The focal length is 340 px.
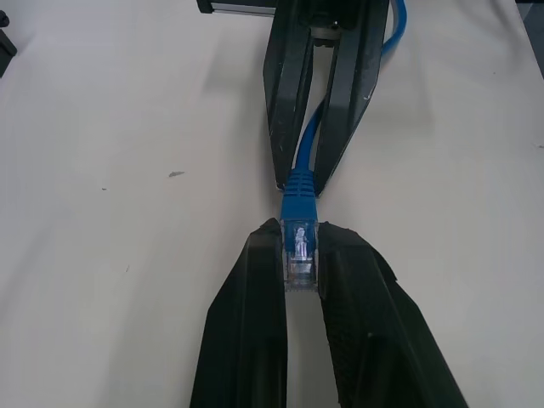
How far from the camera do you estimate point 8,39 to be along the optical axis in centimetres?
18.3

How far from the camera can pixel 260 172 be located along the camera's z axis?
0.136m

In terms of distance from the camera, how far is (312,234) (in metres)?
0.093

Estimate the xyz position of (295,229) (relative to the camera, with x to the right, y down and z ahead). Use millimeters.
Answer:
(6, 7, 95)

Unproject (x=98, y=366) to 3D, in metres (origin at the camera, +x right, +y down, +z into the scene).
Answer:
(-0.056, 0.052, 0.106)

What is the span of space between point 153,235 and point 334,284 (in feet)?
0.265

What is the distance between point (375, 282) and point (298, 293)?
0.044m

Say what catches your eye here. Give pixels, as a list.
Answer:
- small clear plastic plug (297, 252)

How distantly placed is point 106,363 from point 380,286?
92 millimetres

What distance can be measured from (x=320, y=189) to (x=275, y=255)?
0.039 m

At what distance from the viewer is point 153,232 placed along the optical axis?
0.129m

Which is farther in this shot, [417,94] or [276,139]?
[417,94]

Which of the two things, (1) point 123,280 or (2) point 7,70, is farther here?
(2) point 7,70

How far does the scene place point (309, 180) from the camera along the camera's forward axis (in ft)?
0.350

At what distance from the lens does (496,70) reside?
0.547 feet

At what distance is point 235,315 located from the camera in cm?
6.5

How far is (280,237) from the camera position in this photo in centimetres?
8.7

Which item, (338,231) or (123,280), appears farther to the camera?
(123,280)
